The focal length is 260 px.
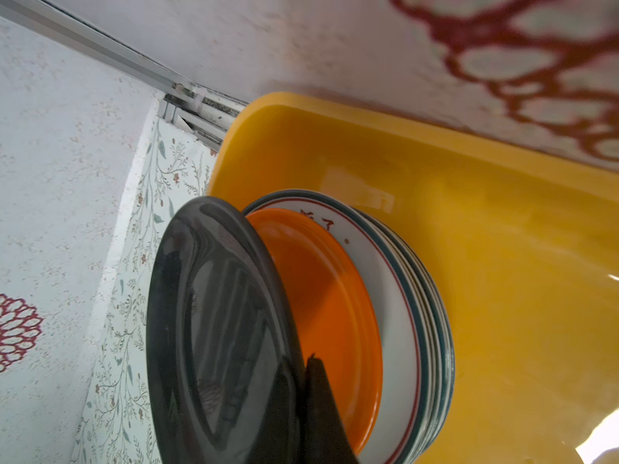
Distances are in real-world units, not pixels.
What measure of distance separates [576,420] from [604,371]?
2.8 centimetres

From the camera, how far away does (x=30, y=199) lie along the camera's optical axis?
1.222ft

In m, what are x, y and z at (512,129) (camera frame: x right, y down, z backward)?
(0.069, -0.033, -0.090)

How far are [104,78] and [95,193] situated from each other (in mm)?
173

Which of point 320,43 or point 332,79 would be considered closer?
point 320,43

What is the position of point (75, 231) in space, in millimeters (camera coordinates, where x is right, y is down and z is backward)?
(-402, -2, -433)

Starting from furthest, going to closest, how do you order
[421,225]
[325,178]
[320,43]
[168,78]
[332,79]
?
[168,78] → [325,178] → [421,225] → [332,79] → [320,43]

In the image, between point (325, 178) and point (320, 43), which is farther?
point (325, 178)

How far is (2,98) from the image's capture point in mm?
310

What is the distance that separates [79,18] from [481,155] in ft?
1.44

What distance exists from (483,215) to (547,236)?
2.9 centimetres

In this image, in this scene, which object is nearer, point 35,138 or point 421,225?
point 421,225

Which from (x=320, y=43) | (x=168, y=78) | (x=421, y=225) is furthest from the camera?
(x=168, y=78)

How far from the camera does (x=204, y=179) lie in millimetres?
324

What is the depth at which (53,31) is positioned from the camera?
30.3 centimetres

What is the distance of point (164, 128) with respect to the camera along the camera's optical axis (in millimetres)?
383

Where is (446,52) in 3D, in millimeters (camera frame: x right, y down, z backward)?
(35, -43, -66)

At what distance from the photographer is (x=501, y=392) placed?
6.07 inches

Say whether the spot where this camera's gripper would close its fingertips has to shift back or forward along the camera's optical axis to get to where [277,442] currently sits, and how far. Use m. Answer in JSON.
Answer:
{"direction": "back", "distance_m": 0.035}

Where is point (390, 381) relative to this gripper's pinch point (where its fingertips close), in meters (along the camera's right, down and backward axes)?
(0.046, 0.024, -0.042)

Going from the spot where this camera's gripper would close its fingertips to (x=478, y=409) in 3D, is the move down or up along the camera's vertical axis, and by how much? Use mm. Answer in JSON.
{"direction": "down", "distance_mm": 51}

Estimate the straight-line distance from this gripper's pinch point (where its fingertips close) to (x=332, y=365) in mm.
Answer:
36

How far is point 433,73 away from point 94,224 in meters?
0.56

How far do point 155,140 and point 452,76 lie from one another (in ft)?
1.44

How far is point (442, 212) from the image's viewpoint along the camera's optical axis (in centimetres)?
16.8

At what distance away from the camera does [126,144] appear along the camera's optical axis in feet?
1.41

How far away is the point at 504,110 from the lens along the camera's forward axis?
0.264ft
